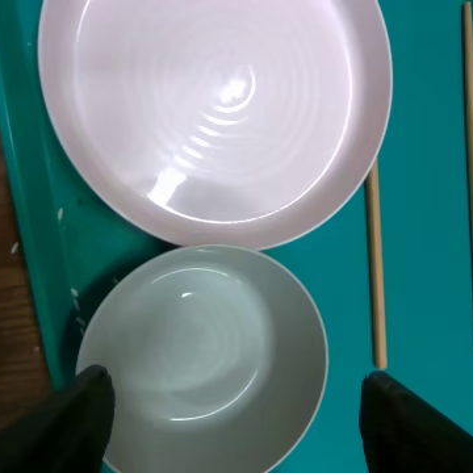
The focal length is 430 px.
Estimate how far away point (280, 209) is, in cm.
24.9
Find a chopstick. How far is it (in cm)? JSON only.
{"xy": [472, 112], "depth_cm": 28.7}
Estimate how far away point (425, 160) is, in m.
0.28
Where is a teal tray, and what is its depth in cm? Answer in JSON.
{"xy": [87, 247], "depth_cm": 22.5}
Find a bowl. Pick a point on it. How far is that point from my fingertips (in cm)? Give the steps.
Where the fingertips would meet: at (234, 388), depth ≈ 9.5 cm
Bowl: at (204, 337), depth ≈ 24.4 cm
Ahead = object depth - fingertip depth = 24.4 - 9.5 = 14.9 cm
Right of the fingertips ≈ -1.9 cm
Down from the fingertips ≈ 2.3 cm
Total distance = √(ahead² + right² + down²) = √(14.9² + (-1.9)² + 2.3²) = 15.2 cm
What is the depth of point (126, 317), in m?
0.23
